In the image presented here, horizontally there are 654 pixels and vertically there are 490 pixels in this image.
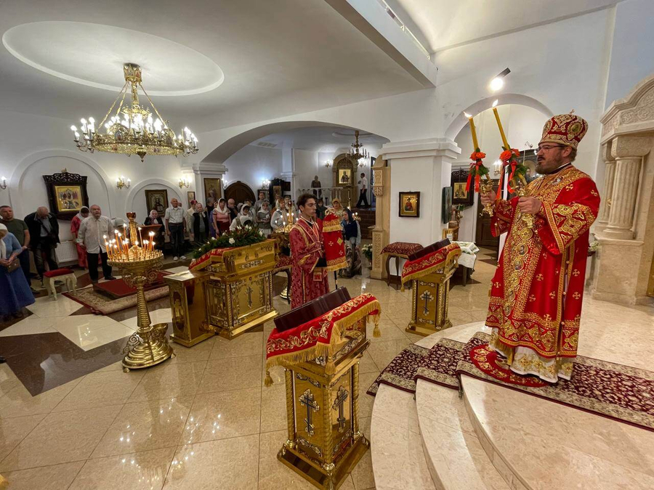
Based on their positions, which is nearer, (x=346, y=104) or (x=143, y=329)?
(x=143, y=329)

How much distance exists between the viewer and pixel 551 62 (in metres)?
5.05

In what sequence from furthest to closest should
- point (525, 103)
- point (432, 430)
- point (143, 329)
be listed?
1. point (525, 103)
2. point (143, 329)
3. point (432, 430)

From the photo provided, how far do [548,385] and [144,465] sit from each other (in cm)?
331

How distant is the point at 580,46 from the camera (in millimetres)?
4793

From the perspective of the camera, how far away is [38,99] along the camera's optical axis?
24.8 feet

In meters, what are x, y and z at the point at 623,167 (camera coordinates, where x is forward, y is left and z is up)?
(4.17, -4.16, 1.09)

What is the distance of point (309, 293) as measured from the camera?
4.43 metres

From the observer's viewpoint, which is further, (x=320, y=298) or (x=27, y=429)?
(x=27, y=429)

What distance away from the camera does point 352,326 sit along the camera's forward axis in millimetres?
2248

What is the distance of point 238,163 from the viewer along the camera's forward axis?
1488cm

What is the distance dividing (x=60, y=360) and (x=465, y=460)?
193 inches

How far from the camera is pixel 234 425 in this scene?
2777 mm

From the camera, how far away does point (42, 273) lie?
7.61 m

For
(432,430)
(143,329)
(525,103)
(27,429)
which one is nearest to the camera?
(432,430)

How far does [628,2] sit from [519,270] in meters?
5.12

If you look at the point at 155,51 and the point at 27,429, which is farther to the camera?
the point at 155,51

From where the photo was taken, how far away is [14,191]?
26.4 ft

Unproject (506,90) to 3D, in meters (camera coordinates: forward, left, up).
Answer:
(5.54, -3.33, 2.88)

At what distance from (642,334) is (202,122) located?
37.4 feet

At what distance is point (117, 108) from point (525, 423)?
10994mm

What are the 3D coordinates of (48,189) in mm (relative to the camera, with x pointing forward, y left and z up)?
(8695, 8150, 1615)

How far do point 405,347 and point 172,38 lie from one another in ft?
19.3
